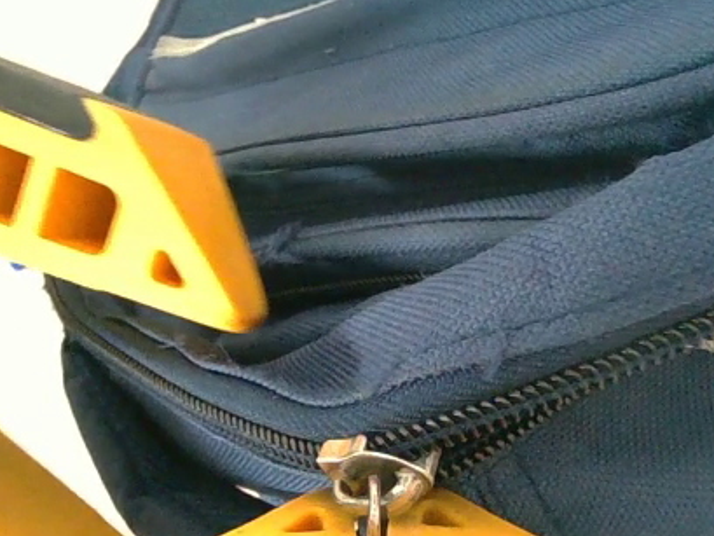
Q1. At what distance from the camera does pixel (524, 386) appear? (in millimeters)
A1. 91 millimeters

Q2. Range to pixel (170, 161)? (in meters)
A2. 0.104 meters

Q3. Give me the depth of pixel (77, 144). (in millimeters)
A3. 97 millimeters

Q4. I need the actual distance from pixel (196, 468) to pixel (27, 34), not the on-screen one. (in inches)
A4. 20.0 inches

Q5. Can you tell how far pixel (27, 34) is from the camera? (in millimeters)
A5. 531 millimeters

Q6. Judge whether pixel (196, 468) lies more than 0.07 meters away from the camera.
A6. yep

